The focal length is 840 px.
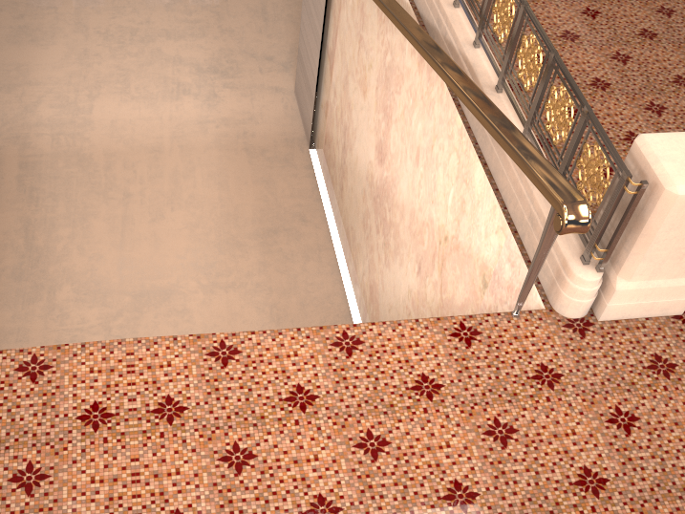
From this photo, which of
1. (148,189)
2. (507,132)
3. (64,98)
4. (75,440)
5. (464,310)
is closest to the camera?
(75,440)

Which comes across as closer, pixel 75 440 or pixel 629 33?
pixel 75 440

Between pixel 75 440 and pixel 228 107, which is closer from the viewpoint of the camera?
pixel 75 440

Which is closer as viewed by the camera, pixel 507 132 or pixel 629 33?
pixel 507 132

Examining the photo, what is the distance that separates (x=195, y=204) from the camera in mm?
8688

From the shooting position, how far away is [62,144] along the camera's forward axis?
9.09m

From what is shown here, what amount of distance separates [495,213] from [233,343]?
1728mm

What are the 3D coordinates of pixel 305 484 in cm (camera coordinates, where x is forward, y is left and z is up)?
(332, 15, -92)

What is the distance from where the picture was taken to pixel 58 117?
940cm

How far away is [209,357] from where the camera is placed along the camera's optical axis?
12.1ft

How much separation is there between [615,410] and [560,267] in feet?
2.37

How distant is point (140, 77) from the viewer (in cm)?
1008

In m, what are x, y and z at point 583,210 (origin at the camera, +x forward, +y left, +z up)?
(3.47, -0.96, 0.18)

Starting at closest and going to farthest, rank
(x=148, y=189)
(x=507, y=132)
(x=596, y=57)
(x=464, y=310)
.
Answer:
(x=507, y=132)
(x=464, y=310)
(x=596, y=57)
(x=148, y=189)

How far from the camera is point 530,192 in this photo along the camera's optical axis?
4375 millimetres

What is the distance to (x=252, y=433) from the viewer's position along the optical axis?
3.46 metres

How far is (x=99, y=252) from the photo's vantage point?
8070 mm

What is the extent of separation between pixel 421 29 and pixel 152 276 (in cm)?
379

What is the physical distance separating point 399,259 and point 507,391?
2.83m

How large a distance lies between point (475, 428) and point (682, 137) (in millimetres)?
1565

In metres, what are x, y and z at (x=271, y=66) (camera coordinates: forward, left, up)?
(10.52, 0.87, 2.32)

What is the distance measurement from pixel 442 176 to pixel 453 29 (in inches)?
34.9

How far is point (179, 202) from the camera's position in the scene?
342 inches
